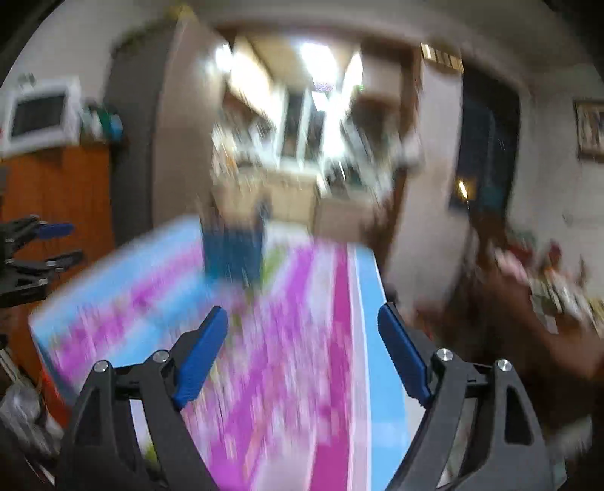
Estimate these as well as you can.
Input: Could you check which is nearer to the camera, point [234, 282] or point [125, 311]?
Output: Point [125, 311].
Input: Depth check: which is nearer the camera, point [446, 276] or the holder at [234, 253]?
Output: The holder at [234, 253].
Input: I want to know how far point [436, 358] is from the camera. In cm, please.
Output: 7.1 cm.
Input: Which object lies further away from the lens, point [438, 226] or point [358, 236]?
Output: Point [358, 236].
Input: Is distance camera to point [421, 176] smaller than 80 cm? Answer yes or no.
Output: No.
Input: distance point [438, 226] and the holder at [234, 253]
In cm, please.
Output: 157.2 cm.
Input: Give the 3D distance separating point [234, 282] and point [436, 358]. In cm, please.
Output: 50.8 cm.
